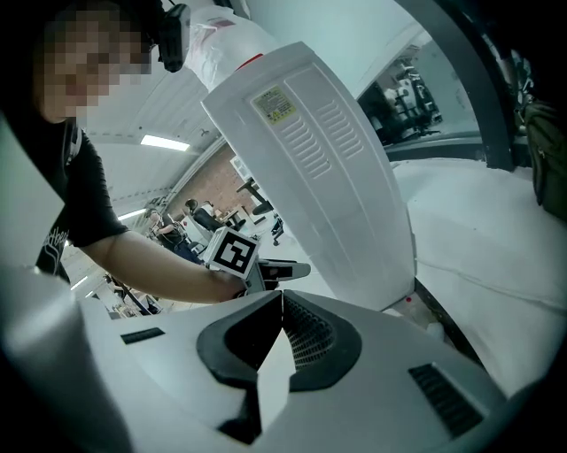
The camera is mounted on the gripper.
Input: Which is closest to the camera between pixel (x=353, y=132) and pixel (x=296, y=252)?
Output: pixel (x=353, y=132)
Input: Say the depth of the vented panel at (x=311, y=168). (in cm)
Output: around 24.7 cm
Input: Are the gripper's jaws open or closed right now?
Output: They look closed, with the tips together.
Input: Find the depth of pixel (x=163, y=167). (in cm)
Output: around 272.6 cm
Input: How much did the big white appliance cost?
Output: The photo can't tell me that.
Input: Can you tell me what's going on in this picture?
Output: A person in a dark short-sleeved top is beside a tall white appliance with vent slots, holding a device with a black-and-white square marker, in a large room where other people are in the background.
